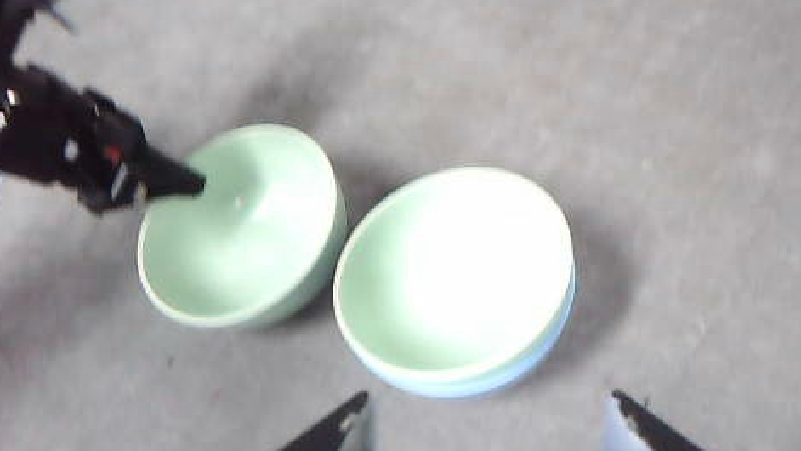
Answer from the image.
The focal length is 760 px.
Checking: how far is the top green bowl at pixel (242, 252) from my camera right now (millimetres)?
514 mm

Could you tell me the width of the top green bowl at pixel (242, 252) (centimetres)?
12 cm

